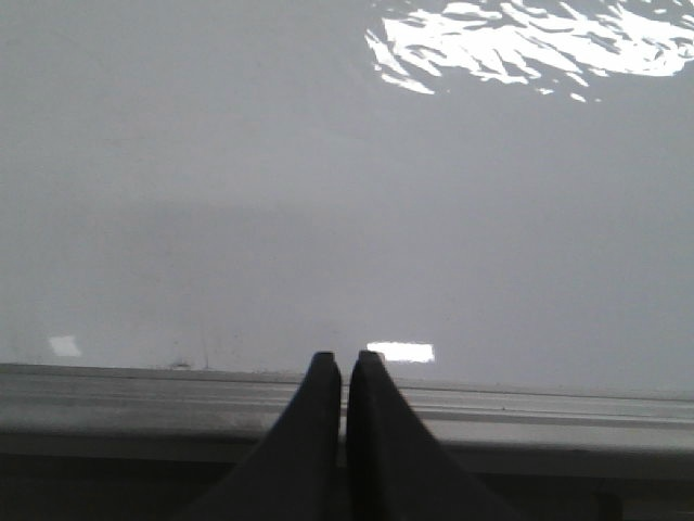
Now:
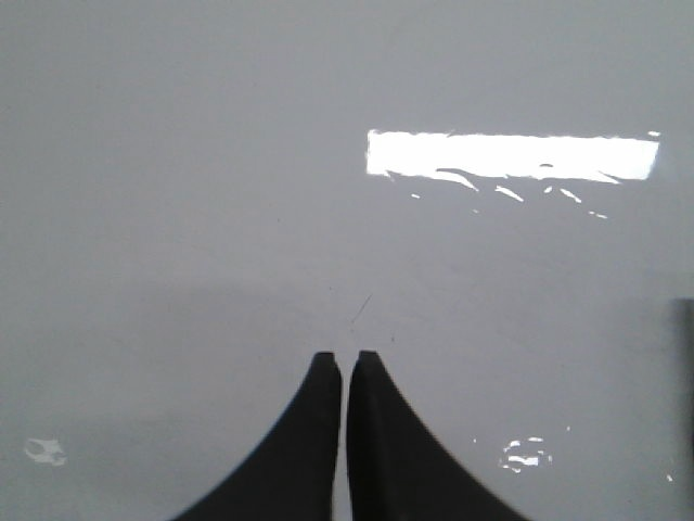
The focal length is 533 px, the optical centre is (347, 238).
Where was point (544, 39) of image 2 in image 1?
out of view
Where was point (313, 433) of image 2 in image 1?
on the gripper
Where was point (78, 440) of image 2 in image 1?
[22, 158]
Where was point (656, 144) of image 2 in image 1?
out of view
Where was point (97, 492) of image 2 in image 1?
[50, 222]
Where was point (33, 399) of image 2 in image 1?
out of view
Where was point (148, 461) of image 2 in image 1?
[115, 186]
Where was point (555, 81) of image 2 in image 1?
out of view
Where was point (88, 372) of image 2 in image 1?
[29, 74]
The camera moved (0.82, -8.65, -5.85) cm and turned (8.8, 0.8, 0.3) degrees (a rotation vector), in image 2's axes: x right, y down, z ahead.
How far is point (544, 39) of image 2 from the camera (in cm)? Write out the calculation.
Match in image 1: out of view, so can't triangulate
Depth ~ 27.9 cm
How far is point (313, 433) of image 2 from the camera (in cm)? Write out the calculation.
Match in image 1: it moves with the camera, so can't triangulate
Depth ~ 8.1 cm
